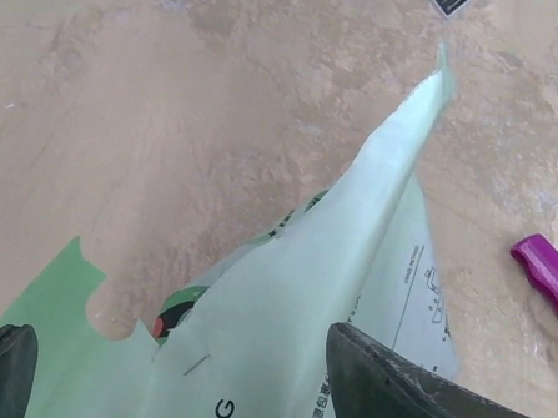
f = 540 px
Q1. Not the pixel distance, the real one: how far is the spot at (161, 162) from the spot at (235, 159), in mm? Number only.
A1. 59

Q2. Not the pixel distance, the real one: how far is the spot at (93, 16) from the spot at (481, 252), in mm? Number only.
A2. 389

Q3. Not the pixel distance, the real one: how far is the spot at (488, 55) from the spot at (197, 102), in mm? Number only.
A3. 252

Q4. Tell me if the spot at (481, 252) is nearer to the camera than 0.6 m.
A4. yes

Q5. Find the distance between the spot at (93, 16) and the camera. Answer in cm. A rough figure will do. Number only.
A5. 49

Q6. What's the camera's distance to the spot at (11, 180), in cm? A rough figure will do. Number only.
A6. 41

